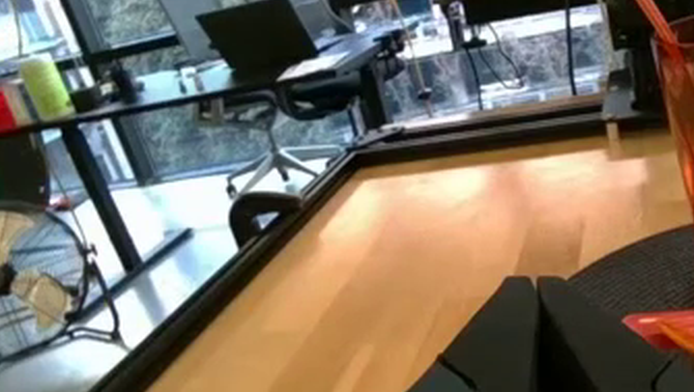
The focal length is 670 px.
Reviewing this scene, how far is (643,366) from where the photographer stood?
69mm

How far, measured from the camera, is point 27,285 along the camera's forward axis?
259.0cm

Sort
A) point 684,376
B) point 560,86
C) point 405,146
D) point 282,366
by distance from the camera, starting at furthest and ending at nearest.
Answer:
point 560,86, point 405,146, point 282,366, point 684,376

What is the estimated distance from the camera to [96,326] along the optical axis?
2.76 m

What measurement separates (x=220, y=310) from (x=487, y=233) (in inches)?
9.08

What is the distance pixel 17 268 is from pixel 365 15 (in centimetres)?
192.2

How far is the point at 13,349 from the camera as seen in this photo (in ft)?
8.76

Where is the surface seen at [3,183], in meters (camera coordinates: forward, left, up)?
(3.467, 1.570, 0.059)

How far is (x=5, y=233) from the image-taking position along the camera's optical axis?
2.64 m

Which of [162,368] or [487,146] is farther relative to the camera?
[487,146]

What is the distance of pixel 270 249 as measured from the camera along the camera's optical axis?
656mm

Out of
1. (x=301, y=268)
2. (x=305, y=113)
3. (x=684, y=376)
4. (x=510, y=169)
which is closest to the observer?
(x=684, y=376)

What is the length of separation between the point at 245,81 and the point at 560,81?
164.8 centimetres

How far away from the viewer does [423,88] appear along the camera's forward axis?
11.349ft

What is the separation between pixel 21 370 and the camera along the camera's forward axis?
8.675 feet

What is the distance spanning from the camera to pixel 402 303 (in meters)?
0.50

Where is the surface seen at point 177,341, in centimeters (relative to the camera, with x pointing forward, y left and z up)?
(53.9, 12.4, -11.0)

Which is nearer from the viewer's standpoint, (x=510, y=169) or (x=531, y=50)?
(x=510, y=169)

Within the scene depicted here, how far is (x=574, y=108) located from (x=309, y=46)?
5.348 feet

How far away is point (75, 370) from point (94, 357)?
0.247 feet

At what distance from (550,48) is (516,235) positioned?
285.9 cm

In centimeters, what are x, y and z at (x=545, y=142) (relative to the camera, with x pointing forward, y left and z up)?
(73.3, -22.6, 6.1)

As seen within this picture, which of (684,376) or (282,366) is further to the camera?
(282,366)
